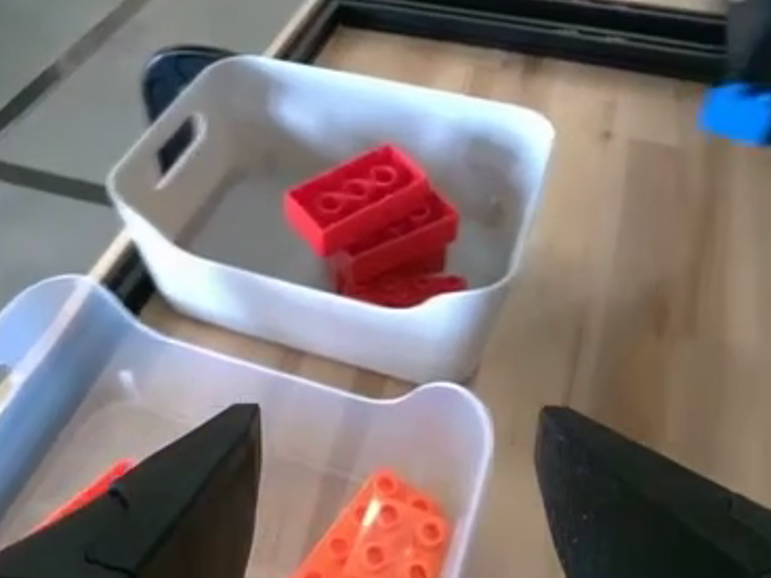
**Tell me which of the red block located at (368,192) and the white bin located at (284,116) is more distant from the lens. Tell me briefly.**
the white bin

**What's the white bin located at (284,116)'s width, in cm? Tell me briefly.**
I'd say 15.3 centimetres.

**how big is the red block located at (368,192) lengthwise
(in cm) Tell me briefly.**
Probably 7.0 centimetres.

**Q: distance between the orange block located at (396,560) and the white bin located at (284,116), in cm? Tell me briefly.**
approx 27.1 centimetres

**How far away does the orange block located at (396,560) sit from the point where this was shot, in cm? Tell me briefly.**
Depth: 25.1 centimetres.

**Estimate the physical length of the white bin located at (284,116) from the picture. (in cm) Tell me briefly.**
It comes to about 21.7 centimetres.

